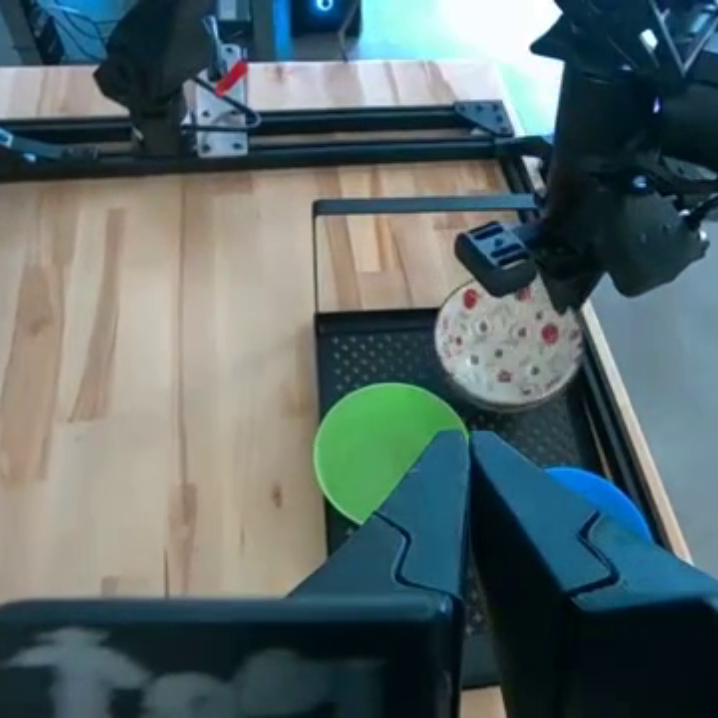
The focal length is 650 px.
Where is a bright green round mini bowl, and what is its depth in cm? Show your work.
Pixel: (389, 417)
Opposite edges: (322, 486), (429, 394)
Size in pixels = sqrt((429 - 322)**2 + (486 - 394)**2) = 141 px
Real size ~ 10.9 cm
Distance from the camera = focal length * real size / size in pixels = 650 * 10.9 / 141 = 50.2 cm
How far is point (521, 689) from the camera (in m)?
0.08
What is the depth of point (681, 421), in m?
1.56
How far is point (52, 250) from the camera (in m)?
0.61
